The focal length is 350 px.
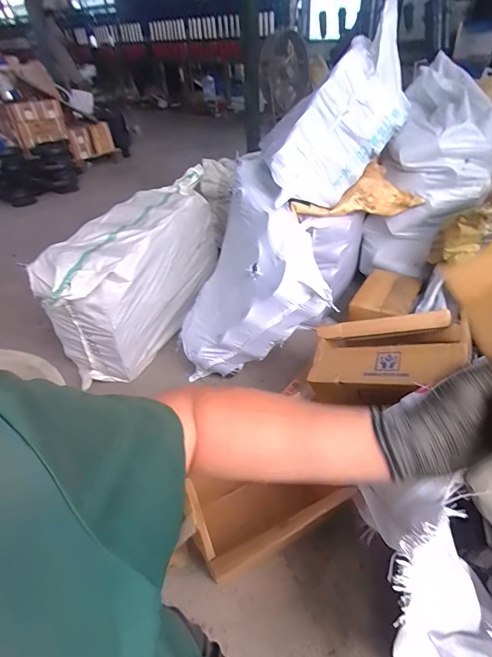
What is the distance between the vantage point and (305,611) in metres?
0.717

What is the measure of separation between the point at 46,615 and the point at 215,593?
75.6 cm

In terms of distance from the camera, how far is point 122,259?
1.065 metres

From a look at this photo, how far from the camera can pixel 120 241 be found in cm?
118.3

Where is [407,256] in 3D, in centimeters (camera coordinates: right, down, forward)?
(66.6, -29.5, 142.9)

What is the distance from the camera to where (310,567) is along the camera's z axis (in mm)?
763

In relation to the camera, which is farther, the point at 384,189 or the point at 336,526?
the point at 384,189

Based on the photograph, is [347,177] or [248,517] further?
[347,177]

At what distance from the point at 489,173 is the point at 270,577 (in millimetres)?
1438

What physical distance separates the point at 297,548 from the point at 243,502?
0.565 ft

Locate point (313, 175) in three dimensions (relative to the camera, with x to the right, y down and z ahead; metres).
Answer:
(0.226, -0.508, 1.185)

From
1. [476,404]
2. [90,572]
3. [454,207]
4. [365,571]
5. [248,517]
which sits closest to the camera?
[90,572]

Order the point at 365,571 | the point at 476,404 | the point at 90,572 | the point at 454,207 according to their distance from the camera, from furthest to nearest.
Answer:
the point at 454,207 → the point at 365,571 → the point at 476,404 → the point at 90,572

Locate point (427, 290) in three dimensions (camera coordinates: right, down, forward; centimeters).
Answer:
(67.2, -13.8, 127.5)

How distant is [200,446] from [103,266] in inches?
33.04

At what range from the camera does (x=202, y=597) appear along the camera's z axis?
744 mm

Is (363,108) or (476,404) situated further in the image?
(363,108)

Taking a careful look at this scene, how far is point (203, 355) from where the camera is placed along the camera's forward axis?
1173 millimetres

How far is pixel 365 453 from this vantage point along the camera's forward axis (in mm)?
325

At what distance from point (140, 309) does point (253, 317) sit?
17.39 inches

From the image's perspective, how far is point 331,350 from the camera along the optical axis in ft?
3.130

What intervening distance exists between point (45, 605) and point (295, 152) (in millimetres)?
1230

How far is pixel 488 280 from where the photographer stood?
0.331 m
